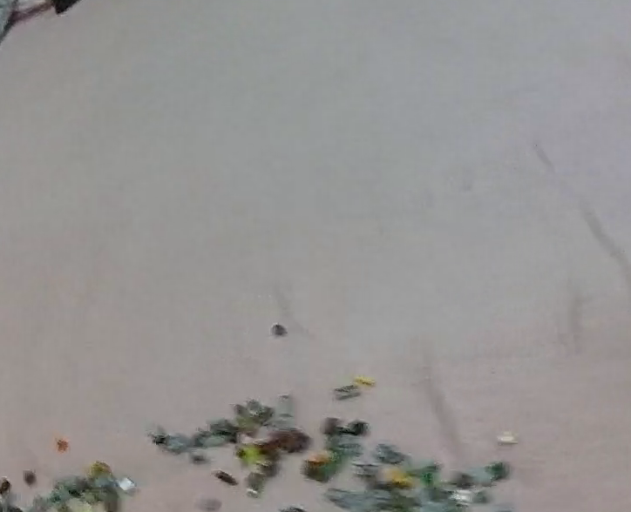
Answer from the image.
<question>What's the range from the camera to the spot at pixel <518, 354> in millimeters? A rough figure will do.</question>
<answer>428</answer>
<question>What's the range from the camera to the spot at pixel <499, 24> in millimeters? A rough figure will do.</question>
<answer>796</answer>
<question>What's the range from the camera to the spot at pixel <16, 96> in millimeters? A rough figure will do.</question>
<answer>1016</answer>
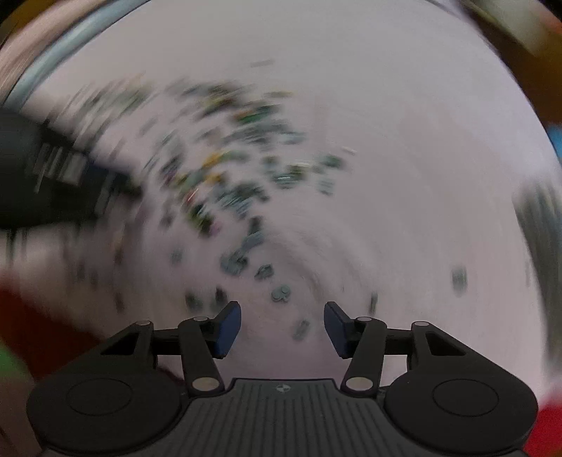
<question>What's the range from the camera to the spot at pixel <366, 244> in millimeters? A rough figure will do.</question>
<answer>213</answer>
<question>What's the range from the camera to the spot at pixel <484, 342> in millimeters? A rough figure will do.</question>
<answer>188</answer>
<question>What's the range from the camera to the spot at pixel <175, 132> in millimeters? A rough figure will do.</question>
<answer>245</answer>
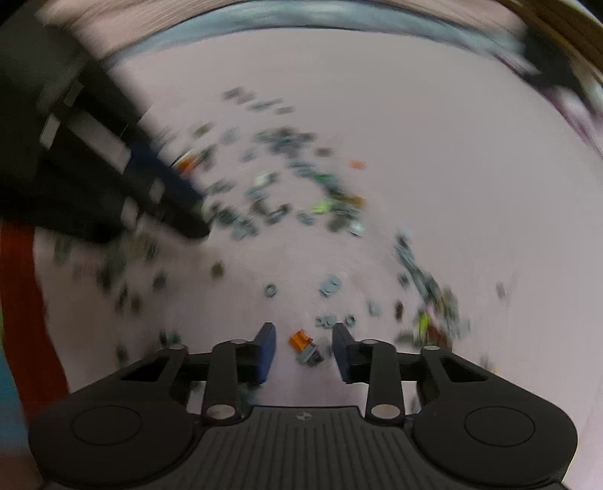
<question>What's the range from the camera to the spot at pixel <368, 285> in millimeters? A rough figure will do.</question>
<answer>207</answer>
<question>What's the range from the camera to the spot at pixel <382, 332> in millimeters? A rough figure will do.</question>
<answer>194</answer>
<question>What's the range from the camera to the spot at pixel <226, 134> in millimeters? A rough figure will do.</question>
<answer>250</answer>
